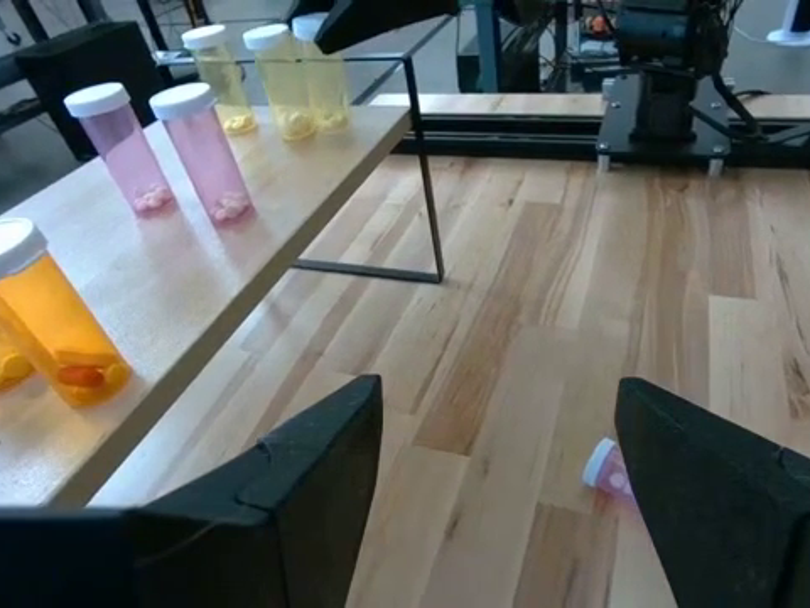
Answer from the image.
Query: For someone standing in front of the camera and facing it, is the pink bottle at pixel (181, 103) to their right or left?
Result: Right
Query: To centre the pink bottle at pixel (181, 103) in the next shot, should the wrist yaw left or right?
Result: Left
